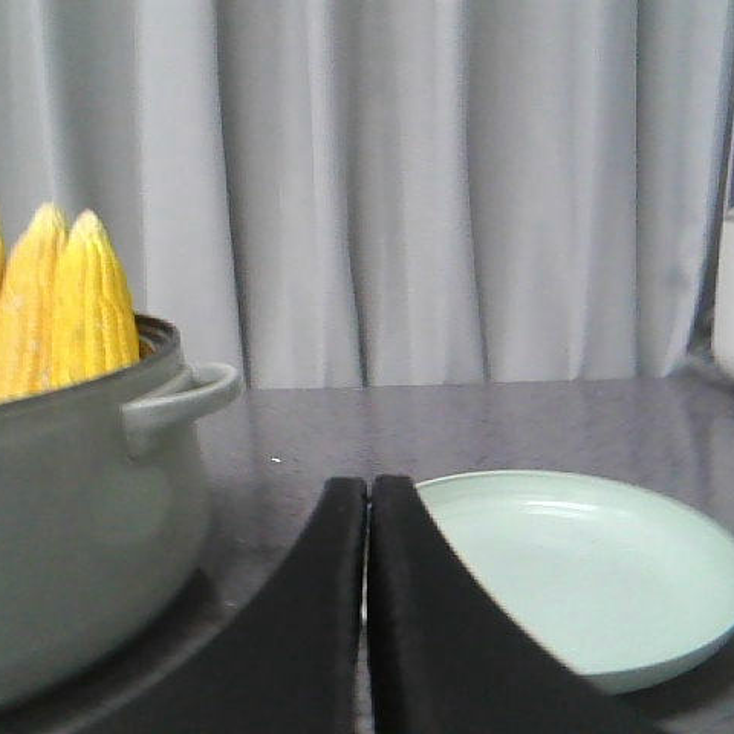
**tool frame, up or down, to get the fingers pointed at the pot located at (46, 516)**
You'd move down.

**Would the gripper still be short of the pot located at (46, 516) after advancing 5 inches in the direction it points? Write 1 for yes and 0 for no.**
1

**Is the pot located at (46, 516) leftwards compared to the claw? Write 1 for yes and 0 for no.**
1

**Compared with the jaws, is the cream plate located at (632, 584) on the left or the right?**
right

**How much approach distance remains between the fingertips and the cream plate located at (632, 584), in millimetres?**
The cream plate located at (632, 584): 208 millimetres.

